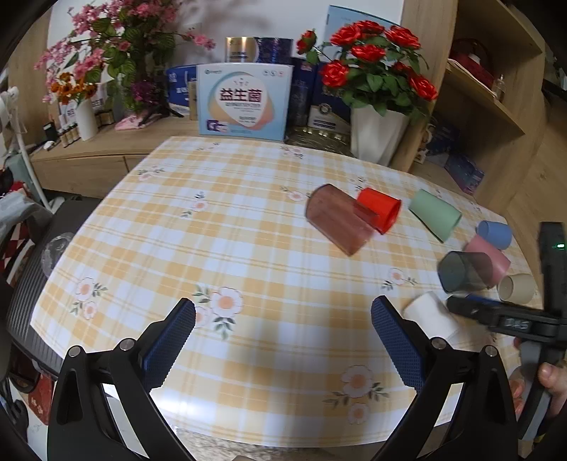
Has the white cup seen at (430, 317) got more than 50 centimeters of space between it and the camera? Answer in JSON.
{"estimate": false}
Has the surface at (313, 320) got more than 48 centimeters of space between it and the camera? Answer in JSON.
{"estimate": false}
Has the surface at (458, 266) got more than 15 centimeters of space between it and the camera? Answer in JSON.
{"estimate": true}
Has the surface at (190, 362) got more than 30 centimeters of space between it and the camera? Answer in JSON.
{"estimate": false}
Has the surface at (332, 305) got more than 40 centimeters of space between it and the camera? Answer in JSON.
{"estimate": false}
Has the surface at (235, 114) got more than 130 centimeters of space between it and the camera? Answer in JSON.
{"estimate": false}
